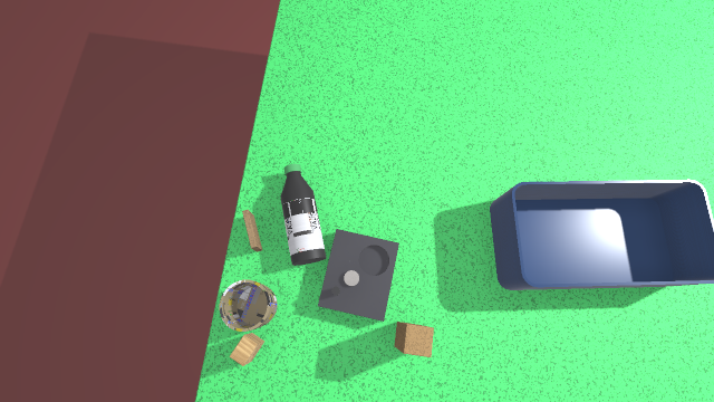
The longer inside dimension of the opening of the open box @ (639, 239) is 31 centimeters.
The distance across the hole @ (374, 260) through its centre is 5 centimeters.
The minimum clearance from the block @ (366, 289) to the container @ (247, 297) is 7 centimeters.
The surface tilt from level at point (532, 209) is 0 degrees.
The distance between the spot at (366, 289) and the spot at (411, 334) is 12 centimeters.
